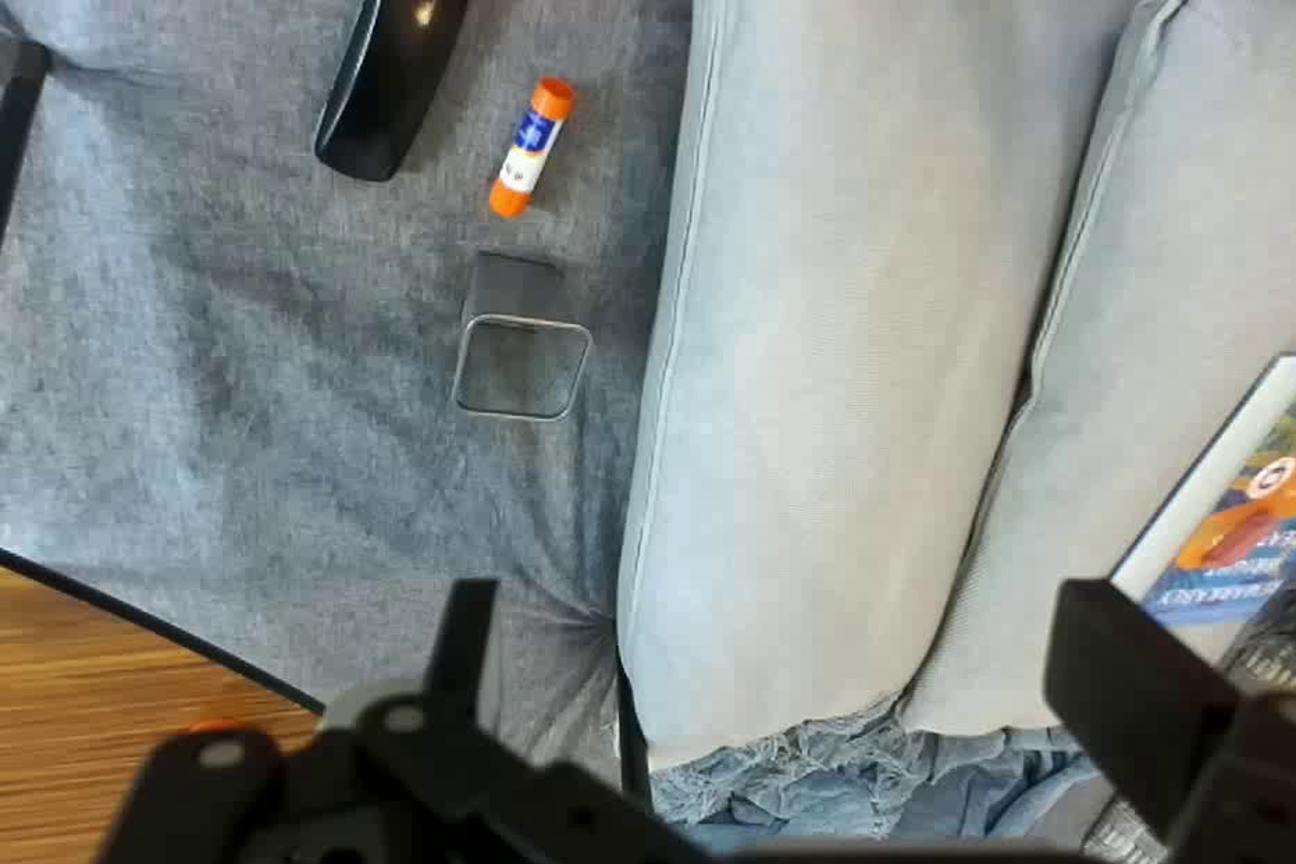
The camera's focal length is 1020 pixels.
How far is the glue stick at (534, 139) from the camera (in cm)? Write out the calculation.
Real size ≈ 10.9 cm
Opposite edges: (502, 214), (561, 79)
Size in pixels = √((561 − 502)² + (214 − 79)²) = 147 px
Depth = focal length × real size / size in pixels = 1020 × 10.9 / 147 = 75.6 cm
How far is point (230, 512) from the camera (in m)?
0.903
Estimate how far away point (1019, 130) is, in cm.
65.2
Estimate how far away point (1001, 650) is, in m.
0.930
